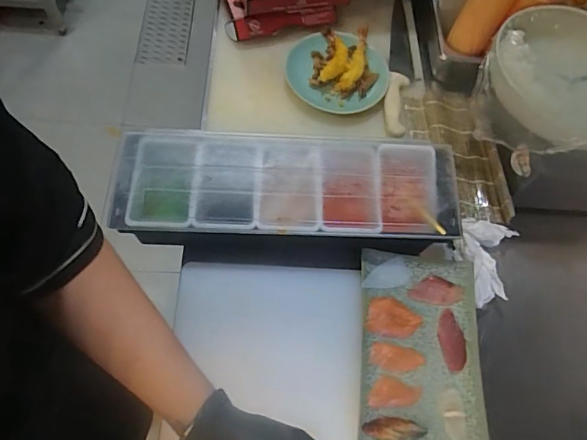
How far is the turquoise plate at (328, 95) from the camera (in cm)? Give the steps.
Edges: (284, 73), (389, 73)
Actual size ≈ 19.3 cm
Size in the image = 389 − 284 = 105 px
Focal length ≈ 440 px
Depth = focal length × actual size ÷ size in the image = 440 × 19.3 ÷ 105 = 80.9 cm
